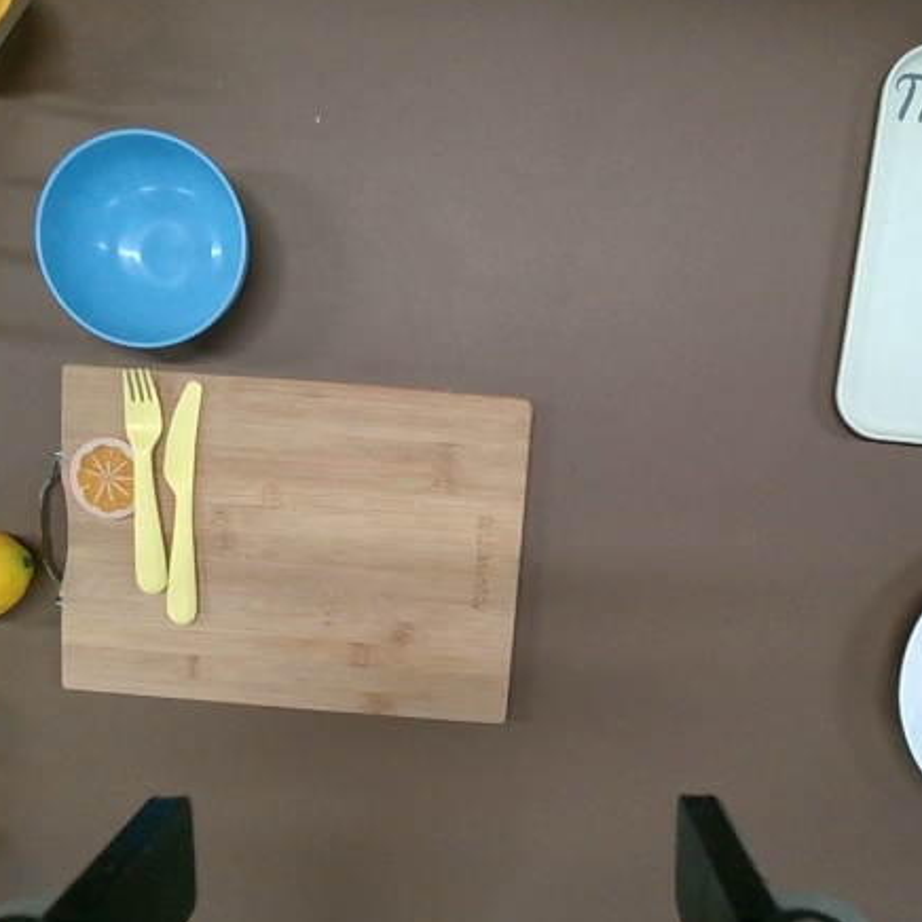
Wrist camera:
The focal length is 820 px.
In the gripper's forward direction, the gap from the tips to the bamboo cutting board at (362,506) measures 0.42 m.
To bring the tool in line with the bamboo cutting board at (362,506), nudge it left.
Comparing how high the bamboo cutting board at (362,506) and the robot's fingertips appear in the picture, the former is higher.
